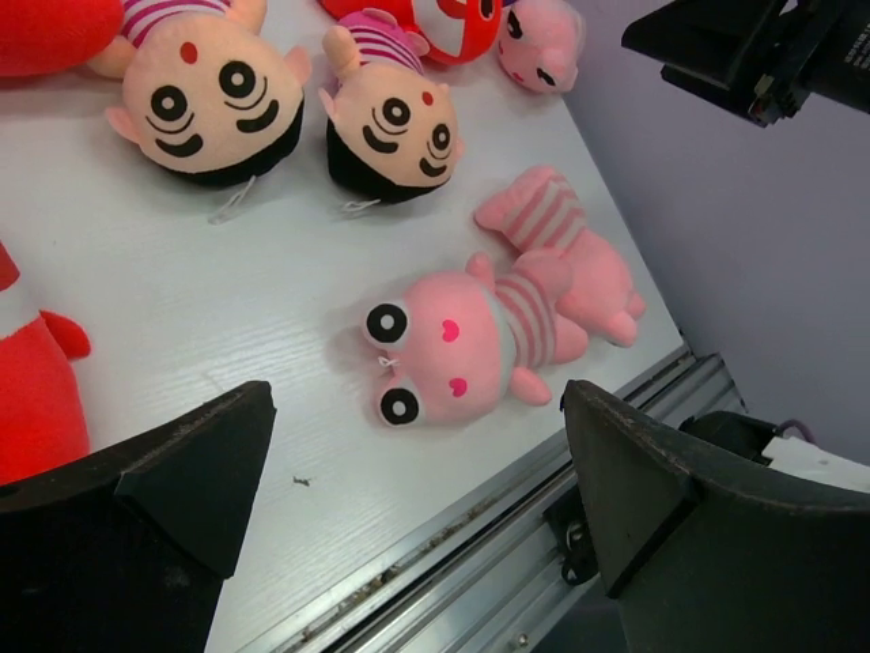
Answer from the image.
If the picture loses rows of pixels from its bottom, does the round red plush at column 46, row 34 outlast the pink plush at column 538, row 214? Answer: yes
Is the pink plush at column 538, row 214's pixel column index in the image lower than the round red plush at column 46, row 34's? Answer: no
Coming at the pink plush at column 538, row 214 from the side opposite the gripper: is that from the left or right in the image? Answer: right
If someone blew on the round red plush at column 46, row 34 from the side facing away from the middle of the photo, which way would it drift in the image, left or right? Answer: right
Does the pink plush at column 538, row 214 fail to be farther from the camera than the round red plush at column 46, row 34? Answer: no
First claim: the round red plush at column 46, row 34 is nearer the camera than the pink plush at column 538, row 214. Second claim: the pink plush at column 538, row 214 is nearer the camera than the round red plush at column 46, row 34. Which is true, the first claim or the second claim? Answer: the first claim
